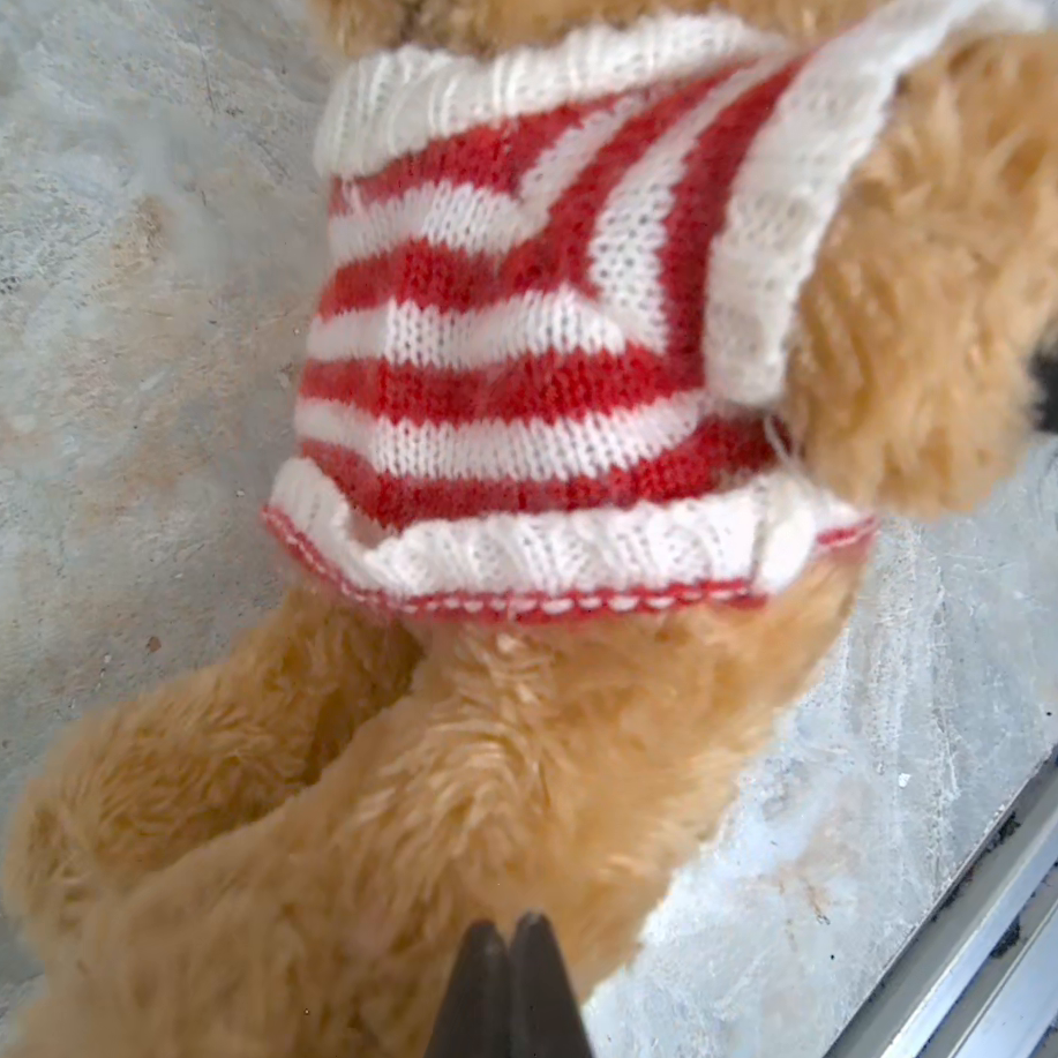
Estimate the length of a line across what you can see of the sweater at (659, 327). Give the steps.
Real span ~ 7.4 cm
Edges: (632, 25), (685, 605)
Span in pixels = sqrt((685 - 632)**2 + (605 - 25)**2) = 582 px
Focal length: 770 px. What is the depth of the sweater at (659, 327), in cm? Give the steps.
Depth = focal length * real span / span in pixels = 770 * 7.4 / 582 = 9.8 cm
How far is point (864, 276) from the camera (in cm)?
7.4
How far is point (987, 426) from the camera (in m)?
0.07
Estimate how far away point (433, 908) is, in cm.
9.6
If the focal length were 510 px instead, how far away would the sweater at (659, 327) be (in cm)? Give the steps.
Depth = focal length * real span / span in pixels = 510 * 7.4 / 582 = 6.5 cm
